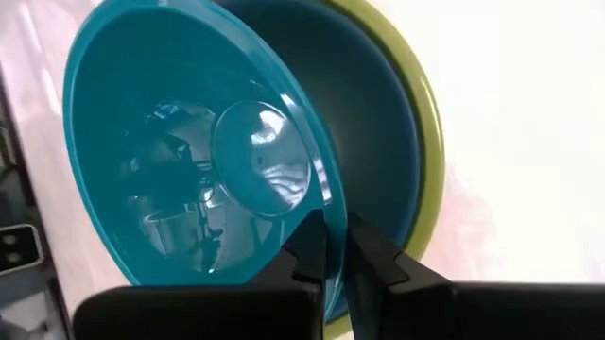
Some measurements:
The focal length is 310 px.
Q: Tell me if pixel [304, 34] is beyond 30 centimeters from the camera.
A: no
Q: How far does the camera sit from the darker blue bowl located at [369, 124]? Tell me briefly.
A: Measured from the camera, the darker blue bowl located at [369, 124] is 14.8 centimeters away.
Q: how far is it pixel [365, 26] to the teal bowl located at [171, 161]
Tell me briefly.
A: The straight-line distance between pixel [365, 26] and the teal bowl located at [171, 161] is 11.7 centimeters.
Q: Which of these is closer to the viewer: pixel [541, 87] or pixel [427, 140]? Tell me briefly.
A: Checking pixel [541, 87] against pixel [427, 140], the one with less depth is pixel [427, 140].
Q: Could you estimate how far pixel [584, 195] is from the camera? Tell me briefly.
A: Pixel [584, 195] is at a depth of 16.5 centimeters.
